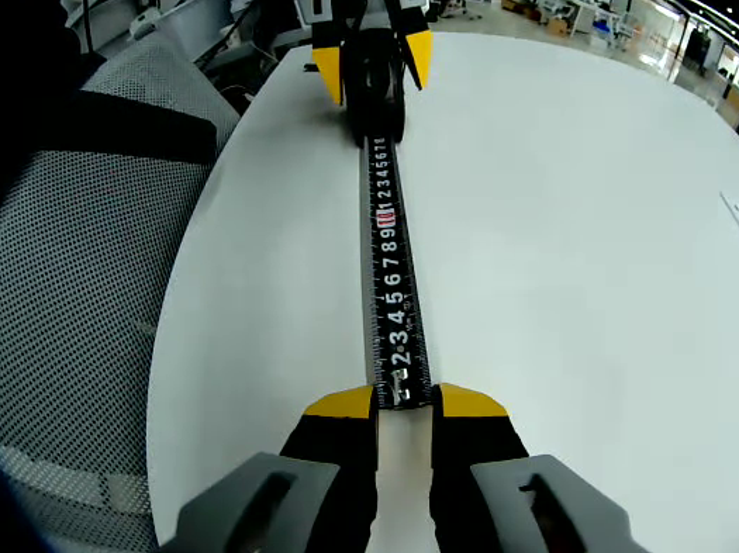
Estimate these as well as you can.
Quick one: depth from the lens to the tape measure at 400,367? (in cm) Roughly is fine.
Around 12 centimetres

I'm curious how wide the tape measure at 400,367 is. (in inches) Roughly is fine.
Around 1 inch

